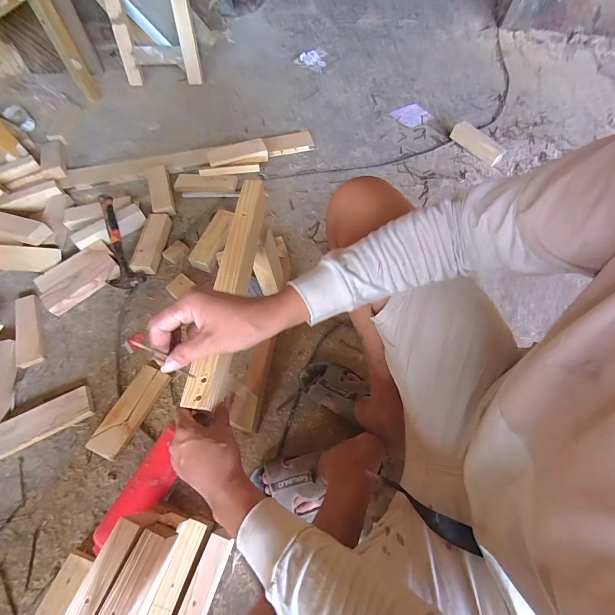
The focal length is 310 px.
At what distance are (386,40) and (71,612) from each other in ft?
7.262

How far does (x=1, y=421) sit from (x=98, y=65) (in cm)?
147.9

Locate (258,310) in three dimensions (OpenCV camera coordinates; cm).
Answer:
(-5.1, 0.3, 32.4)

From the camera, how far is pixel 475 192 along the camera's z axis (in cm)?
33.6

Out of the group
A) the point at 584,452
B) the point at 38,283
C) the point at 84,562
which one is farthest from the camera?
the point at 38,283

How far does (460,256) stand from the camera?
13.98 inches

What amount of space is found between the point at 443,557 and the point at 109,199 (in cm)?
107.2

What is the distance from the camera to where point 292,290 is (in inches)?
13.54

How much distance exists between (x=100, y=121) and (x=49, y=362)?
110.0 cm

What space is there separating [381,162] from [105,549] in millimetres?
1227

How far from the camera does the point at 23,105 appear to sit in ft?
4.007

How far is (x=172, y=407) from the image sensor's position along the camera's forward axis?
2.309 ft

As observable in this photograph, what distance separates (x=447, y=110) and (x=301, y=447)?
1.393 metres

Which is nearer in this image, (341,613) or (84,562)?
(341,613)

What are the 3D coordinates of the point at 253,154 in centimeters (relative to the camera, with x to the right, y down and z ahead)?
(-17.8, -51.1, 103.6)

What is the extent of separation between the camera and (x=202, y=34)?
50.95 inches

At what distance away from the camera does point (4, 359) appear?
2.417 feet

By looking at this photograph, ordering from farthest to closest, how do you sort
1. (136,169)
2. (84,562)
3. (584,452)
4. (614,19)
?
(614,19), (136,169), (84,562), (584,452)

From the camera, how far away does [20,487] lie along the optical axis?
0.633 meters

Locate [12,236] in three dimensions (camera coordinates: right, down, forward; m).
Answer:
(-0.817, -0.199, 0.868)

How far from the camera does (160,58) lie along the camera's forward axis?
130.8cm

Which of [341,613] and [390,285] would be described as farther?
[390,285]

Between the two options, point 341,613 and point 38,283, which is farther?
point 38,283
